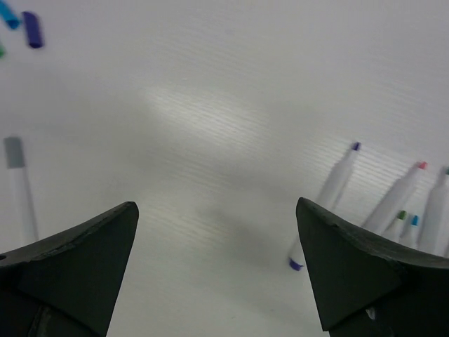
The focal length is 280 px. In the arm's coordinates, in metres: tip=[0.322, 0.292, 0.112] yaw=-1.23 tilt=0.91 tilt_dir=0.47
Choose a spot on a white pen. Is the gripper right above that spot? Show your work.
White pen: at (21, 189)
Spot straight below the gripper: (236, 195)
Offset right in the image ~ -0.211 m
Offset up in the image ~ 0.005 m
Image right, in the arm's axes = (cos(yaw), sin(yaw)) = (cos(-1.23), sin(-1.23)) = (0.334, -0.942)
Image up, in the arm's axes = (-sin(yaw), cos(yaw)) = (0.942, 0.334)
Move = offset right * image right + offset up * image up = -0.211 * (0.334, -0.942) + 0.005 * (0.942, 0.334) = (-0.066, 0.200) m
New position = tip + move = (0.322, 0.292) + (-0.066, 0.200) = (0.256, 0.492) m
Distance to move = sqrt((-0.066)**2 + 0.200**2) = 0.211 m
Lined up (within 0.02 m)? 0.211 >= 0.02, so no
